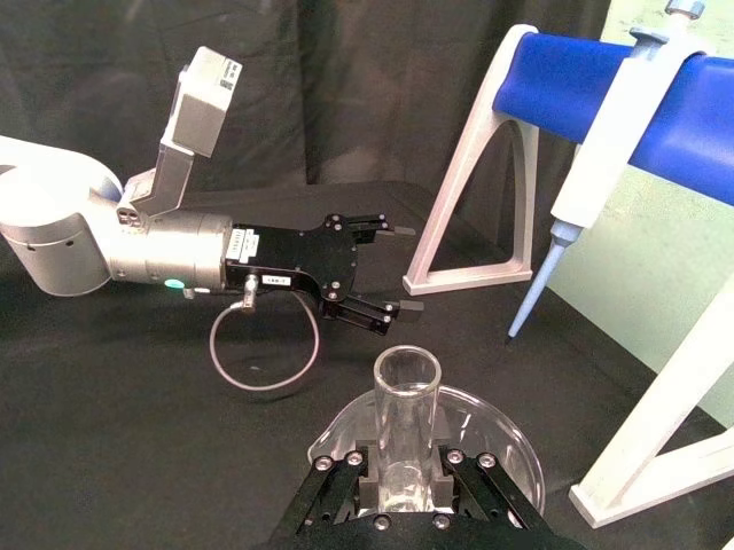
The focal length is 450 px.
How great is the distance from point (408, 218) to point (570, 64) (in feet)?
1.207

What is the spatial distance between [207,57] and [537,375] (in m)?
0.370

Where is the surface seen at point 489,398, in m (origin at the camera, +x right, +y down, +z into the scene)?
(0.108, 0.107, 0.394)

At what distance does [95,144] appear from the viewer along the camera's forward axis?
650 millimetres

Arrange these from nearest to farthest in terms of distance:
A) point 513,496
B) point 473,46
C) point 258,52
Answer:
1. point 513,496
2. point 258,52
3. point 473,46

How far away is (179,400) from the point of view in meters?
0.360

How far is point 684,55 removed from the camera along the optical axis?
0.848 feet

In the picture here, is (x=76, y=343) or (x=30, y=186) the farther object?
(x=76, y=343)

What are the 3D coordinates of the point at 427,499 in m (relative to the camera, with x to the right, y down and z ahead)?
(0.019, 0.070, 0.141)

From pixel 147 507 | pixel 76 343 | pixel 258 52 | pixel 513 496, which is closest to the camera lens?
pixel 513 496

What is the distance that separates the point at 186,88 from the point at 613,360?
1.447ft

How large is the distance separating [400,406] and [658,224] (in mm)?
745

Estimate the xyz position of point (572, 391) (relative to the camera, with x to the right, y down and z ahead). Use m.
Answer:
(0.187, 0.105, 0.407)

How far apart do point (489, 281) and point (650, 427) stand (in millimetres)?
295

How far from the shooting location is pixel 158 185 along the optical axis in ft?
0.898

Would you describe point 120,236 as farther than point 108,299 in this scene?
No

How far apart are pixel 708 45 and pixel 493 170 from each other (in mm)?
349

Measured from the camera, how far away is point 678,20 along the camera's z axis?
253 mm

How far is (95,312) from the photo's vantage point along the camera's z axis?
446mm

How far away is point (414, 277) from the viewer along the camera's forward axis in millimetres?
509

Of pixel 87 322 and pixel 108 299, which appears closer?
pixel 87 322

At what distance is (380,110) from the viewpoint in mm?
748

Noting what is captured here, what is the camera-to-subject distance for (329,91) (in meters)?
0.707
